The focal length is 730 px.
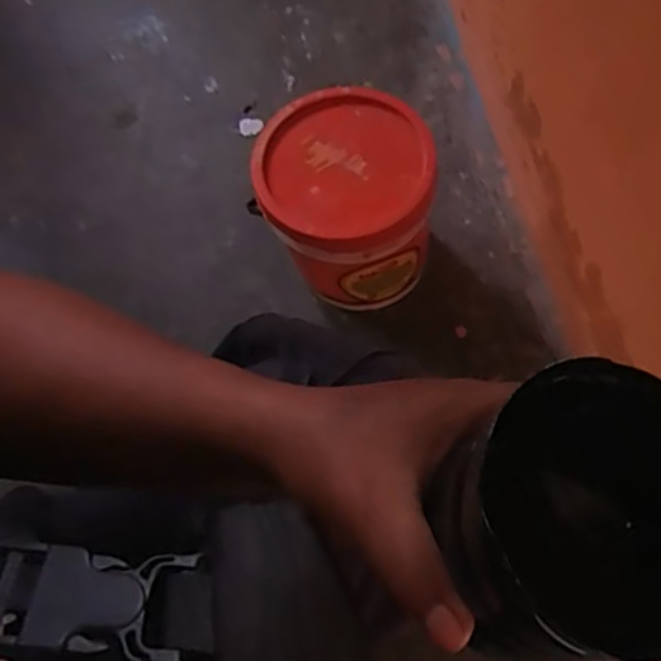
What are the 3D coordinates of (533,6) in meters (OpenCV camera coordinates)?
(0.222, -0.353, 0.771)

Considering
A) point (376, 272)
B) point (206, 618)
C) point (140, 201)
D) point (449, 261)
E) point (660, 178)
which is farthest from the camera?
point (140, 201)

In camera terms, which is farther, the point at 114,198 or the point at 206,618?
the point at 114,198

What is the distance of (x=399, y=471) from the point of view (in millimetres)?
278

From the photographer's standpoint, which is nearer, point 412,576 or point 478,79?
point 412,576

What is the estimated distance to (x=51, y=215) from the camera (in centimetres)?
109.6

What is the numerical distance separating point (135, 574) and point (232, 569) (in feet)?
0.10

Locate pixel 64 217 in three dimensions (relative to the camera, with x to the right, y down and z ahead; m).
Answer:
(-0.363, -0.157, 1.085)

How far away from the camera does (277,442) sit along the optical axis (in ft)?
1.00

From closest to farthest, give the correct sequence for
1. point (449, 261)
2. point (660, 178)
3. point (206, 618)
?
point (206, 618) < point (660, 178) < point (449, 261)

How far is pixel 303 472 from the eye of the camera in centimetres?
28.9

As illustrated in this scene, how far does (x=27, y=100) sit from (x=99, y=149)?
200 millimetres

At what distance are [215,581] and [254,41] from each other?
106.3 centimetres

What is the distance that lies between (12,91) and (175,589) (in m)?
1.19

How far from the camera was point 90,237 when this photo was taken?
106.2 cm

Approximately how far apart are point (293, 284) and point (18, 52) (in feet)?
2.22

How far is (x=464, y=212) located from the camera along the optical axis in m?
0.95

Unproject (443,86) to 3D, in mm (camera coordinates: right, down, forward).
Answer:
(163, -347, 1024)

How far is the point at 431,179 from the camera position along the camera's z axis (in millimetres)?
740

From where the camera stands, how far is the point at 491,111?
94.7 cm

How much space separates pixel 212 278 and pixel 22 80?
21.51 inches

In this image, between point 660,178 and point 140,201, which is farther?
point 140,201

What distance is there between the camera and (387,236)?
2.502ft
